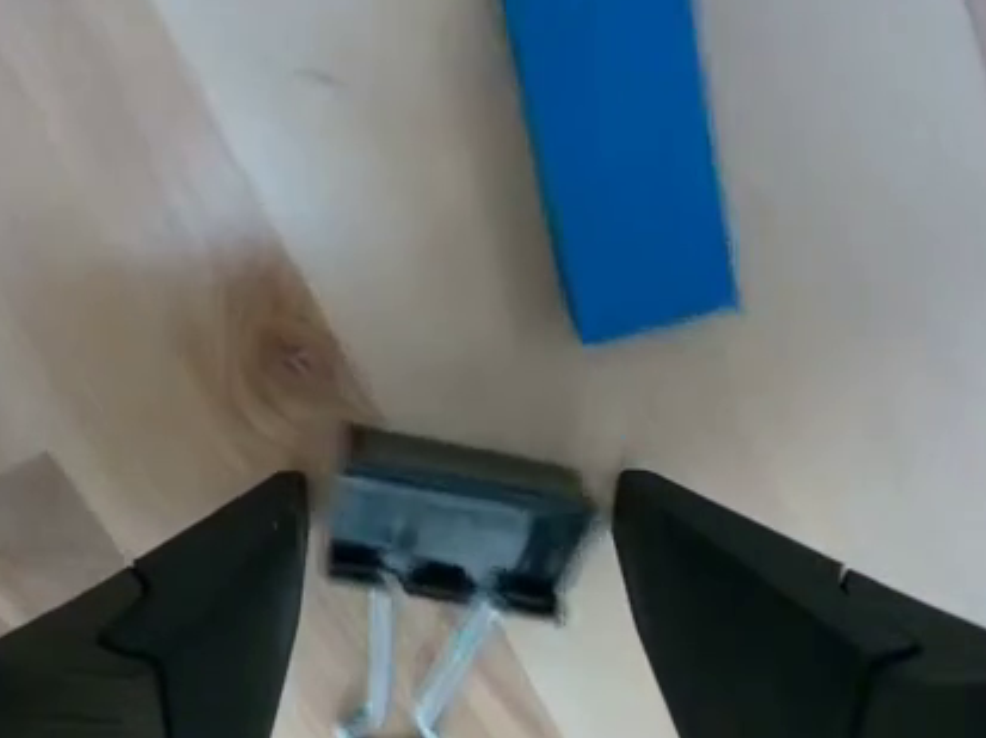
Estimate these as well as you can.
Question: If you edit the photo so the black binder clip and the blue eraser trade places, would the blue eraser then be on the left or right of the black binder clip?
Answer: left

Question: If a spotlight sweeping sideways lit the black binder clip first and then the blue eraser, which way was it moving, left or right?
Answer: right

